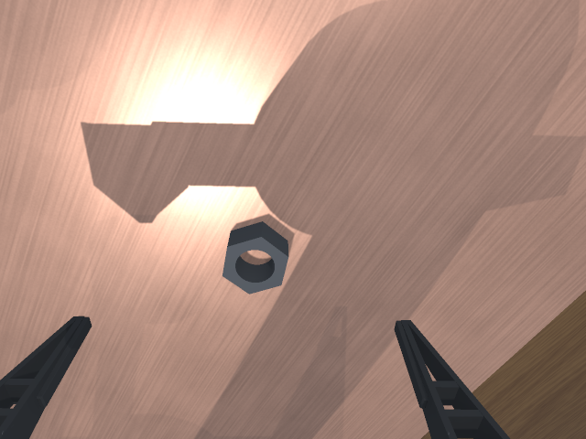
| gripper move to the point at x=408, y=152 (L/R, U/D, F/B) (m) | right by 0.06, then up by 0.04, then forward by 0.05 |
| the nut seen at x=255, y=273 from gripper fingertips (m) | 0.04 |
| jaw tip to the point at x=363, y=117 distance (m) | 0.09 |
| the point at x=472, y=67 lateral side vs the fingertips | right |
